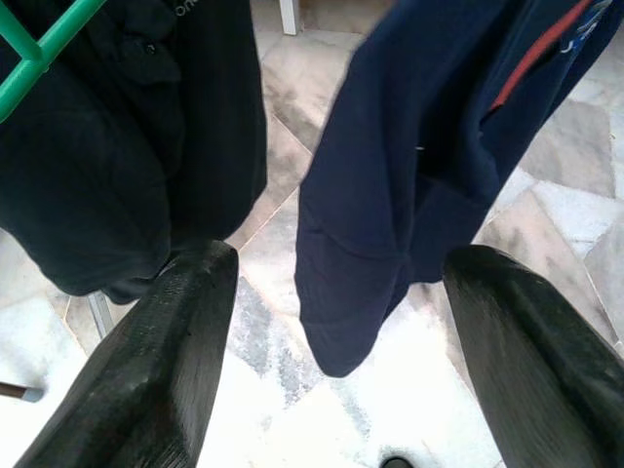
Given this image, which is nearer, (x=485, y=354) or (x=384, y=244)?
(x=485, y=354)

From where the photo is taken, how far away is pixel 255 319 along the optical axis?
30.21 inches

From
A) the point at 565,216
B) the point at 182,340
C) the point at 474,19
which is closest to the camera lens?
the point at 182,340

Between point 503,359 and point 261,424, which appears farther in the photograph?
point 261,424

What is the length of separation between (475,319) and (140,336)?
0.212 feet

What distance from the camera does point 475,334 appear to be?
8.3 cm

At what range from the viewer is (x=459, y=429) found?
2.186 feet

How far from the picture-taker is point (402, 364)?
71.5 cm

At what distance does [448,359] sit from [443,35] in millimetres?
694

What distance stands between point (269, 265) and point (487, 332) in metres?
0.749

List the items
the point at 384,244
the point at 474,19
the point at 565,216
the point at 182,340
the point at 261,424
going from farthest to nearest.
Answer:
the point at 565,216 → the point at 261,424 → the point at 384,244 → the point at 474,19 → the point at 182,340

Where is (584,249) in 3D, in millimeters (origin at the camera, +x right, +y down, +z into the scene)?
(542, 33, 788)

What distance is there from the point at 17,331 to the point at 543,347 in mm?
985

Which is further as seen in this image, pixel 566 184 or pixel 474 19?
pixel 566 184

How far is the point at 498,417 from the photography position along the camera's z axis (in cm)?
7.3

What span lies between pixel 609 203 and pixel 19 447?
1.238 meters

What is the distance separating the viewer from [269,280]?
2.621ft

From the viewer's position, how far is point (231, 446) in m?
0.679

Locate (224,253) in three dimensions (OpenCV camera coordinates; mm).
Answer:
(-21, 5, 90)

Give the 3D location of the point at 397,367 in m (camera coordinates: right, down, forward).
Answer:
(0.147, 0.245, 0.714)

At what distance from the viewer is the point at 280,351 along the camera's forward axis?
2.425 feet

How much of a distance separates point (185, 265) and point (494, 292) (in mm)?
60

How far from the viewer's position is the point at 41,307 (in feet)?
2.634
